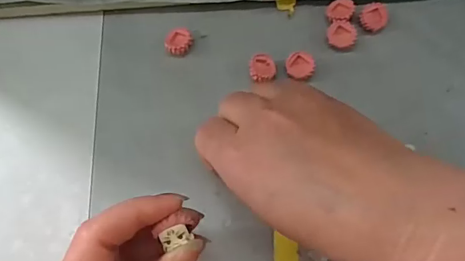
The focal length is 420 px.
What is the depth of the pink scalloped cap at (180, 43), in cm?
30.2
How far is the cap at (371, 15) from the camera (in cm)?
30.1
